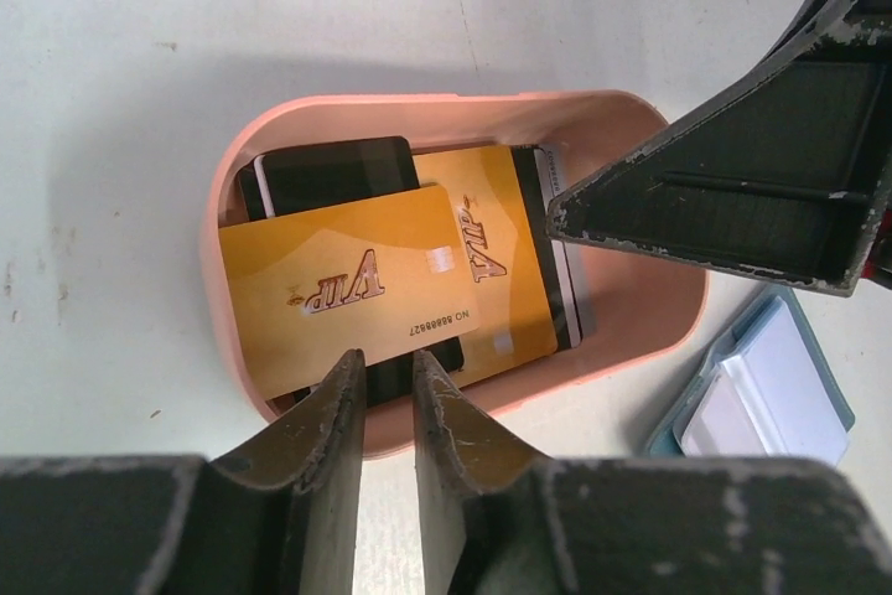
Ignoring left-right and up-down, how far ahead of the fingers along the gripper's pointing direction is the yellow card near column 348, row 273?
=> 3.7 cm.
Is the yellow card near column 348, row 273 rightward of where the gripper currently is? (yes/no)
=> No.
